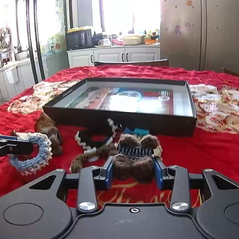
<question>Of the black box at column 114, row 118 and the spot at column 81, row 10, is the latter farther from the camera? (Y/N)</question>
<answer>Y</answer>
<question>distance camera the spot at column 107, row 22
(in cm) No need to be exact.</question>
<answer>218 centimeters</answer>
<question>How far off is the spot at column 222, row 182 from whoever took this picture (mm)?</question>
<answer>69 millimeters</answer>
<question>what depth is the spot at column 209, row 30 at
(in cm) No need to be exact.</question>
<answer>112 centimeters</answer>
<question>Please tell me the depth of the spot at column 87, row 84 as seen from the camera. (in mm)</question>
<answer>504 millimeters</answer>
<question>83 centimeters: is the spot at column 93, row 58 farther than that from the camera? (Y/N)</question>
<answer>Y</answer>
